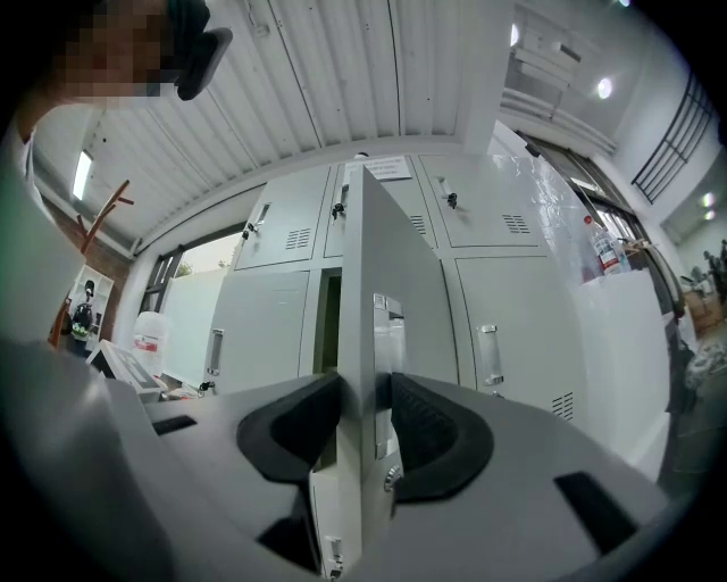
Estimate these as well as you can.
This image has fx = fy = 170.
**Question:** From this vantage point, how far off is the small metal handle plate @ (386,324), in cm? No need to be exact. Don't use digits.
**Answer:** Twelve centimetres

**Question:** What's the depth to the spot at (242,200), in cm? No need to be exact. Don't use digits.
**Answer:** One hundred forty-nine centimetres

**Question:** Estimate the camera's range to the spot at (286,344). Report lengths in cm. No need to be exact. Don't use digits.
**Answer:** Thirty-two centimetres

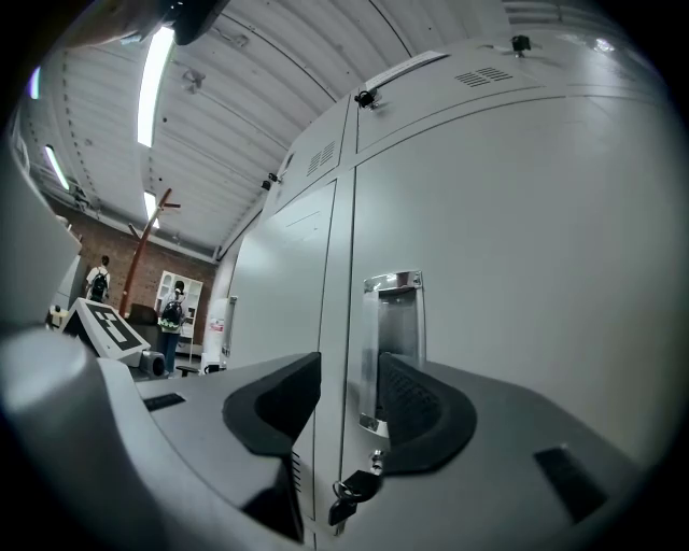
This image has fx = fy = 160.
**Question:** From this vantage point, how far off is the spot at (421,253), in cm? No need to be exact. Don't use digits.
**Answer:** Ten centimetres

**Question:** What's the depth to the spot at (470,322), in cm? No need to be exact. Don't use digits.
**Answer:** Seven centimetres

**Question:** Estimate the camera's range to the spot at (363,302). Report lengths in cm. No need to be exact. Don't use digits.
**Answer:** Twelve centimetres

